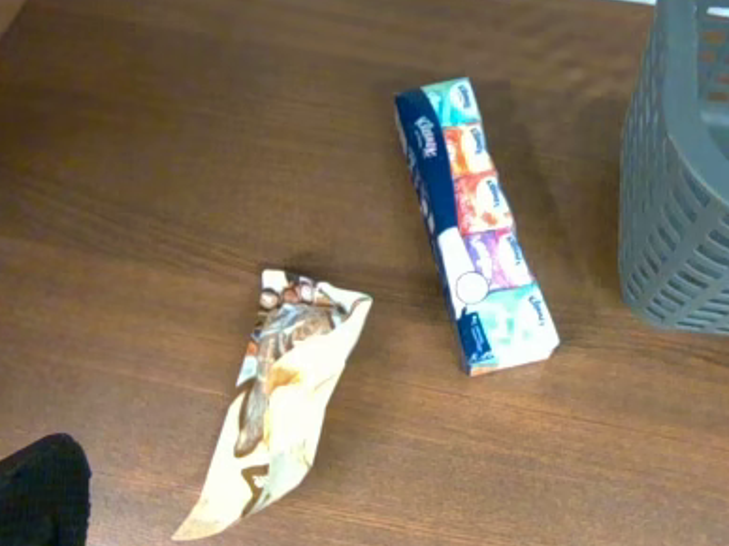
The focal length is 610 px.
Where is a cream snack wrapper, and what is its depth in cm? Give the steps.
Position in the image: (309, 313)
Opposite edges: (238, 519), (319, 282)
Span in pixels = sqrt((319 - 238)**2 + (519 - 282)**2) = 250 px
True span ~ 18.2 cm
Depth = focal length * true span / span in pixels = 610 * 18.2 / 250 = 44.4 cm
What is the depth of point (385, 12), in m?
0.687
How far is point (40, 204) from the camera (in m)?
0.579
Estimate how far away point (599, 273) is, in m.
0.558
